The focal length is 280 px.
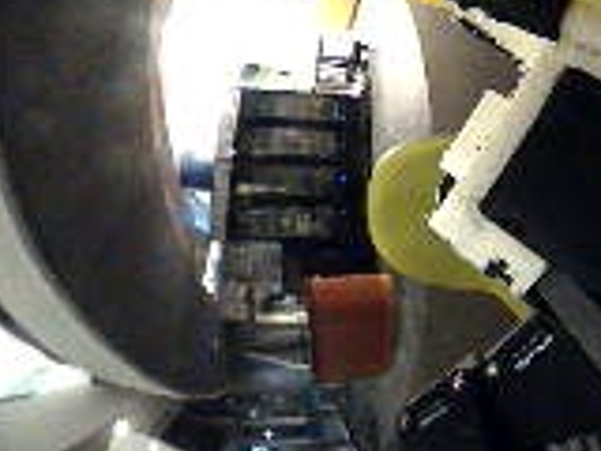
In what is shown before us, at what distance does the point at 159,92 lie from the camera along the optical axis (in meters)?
2.368

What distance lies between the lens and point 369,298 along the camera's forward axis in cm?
249.9

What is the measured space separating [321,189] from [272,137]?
30.48 inches

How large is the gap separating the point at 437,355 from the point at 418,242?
165.0cm

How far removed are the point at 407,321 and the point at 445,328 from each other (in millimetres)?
423

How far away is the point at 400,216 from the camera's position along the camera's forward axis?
27.26 inches

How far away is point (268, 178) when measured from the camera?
10.386 ft

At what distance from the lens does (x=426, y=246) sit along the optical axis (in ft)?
2.278

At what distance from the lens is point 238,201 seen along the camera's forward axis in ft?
10.466

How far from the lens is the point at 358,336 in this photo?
250.2 cm

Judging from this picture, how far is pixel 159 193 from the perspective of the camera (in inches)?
109.86

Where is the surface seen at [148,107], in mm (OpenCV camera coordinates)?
(-1341, -882, 2275)

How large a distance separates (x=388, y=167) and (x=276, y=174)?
8.425ft

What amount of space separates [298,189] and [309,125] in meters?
0.702

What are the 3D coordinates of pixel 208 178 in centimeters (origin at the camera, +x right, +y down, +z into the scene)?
(-106.4, -48.9, 336.4)

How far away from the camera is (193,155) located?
3304 millimetres

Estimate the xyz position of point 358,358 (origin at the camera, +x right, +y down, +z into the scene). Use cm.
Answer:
(44.9, 122.6, 256.9)
